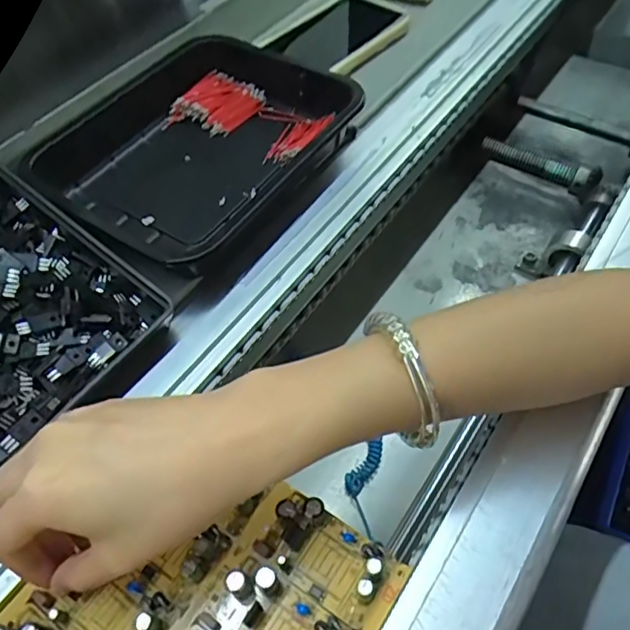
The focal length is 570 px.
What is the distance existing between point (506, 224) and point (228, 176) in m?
0.286

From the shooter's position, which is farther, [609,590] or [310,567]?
[609,590]

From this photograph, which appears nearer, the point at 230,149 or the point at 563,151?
the point at 230,149

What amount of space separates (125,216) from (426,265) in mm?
267

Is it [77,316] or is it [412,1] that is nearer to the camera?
[77,316]

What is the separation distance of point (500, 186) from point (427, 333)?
379 mm

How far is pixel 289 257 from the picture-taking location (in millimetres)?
381

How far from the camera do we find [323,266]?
0.391m

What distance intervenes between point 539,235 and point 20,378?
0.455m

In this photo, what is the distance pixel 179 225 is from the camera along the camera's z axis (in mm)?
390

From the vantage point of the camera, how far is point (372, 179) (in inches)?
16.71

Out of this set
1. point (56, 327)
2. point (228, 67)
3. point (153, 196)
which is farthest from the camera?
point (228, 67)

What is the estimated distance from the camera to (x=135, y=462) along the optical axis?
21.5 centimetres

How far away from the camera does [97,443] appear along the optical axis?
0.219 metres

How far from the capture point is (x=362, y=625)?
0.848ft

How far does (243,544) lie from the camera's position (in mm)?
280

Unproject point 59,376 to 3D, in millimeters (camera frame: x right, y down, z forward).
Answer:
(-137, 33, 303)

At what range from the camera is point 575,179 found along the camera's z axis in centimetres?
54.5

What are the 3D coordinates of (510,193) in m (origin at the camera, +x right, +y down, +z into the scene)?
(0.204, -0.126, 0.591)

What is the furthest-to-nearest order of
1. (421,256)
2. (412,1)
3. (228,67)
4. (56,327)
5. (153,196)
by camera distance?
(412,1) → (421,256) → (228,67) → (153,196) → (56,327)

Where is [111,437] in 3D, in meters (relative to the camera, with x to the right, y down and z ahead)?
(-0.079, 0.048, 0.221)

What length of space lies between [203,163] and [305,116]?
9.3 centimetres

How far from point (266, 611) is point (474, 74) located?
1.660 feet
